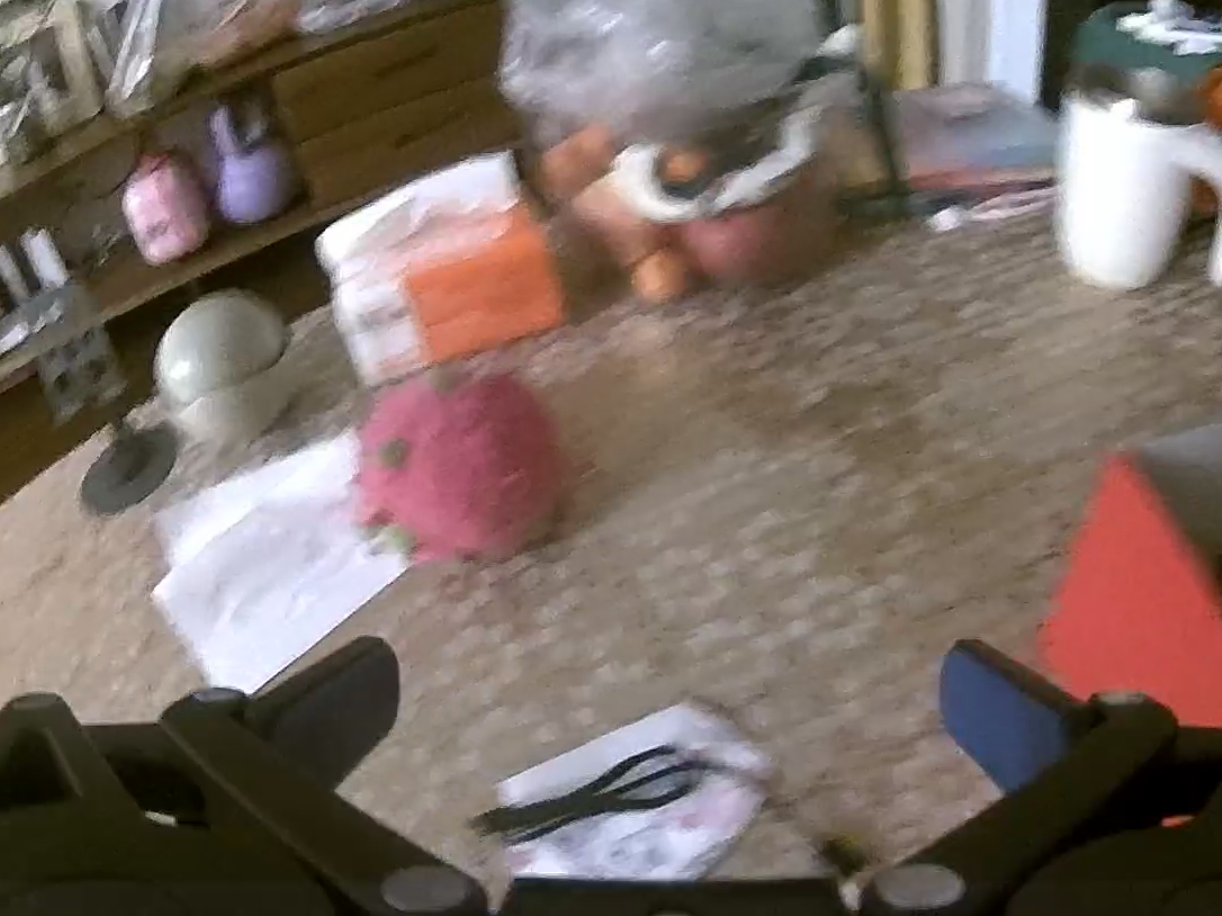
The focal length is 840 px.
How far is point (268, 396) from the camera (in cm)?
46.5
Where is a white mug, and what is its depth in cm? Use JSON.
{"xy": [1134, 153], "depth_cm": 43.1}
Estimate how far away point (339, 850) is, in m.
0.06
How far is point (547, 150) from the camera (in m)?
0.50
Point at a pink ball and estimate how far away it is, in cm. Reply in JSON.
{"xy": [459, 468], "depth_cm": 35.3}
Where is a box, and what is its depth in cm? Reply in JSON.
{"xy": [1141, 616], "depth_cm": 24.9}
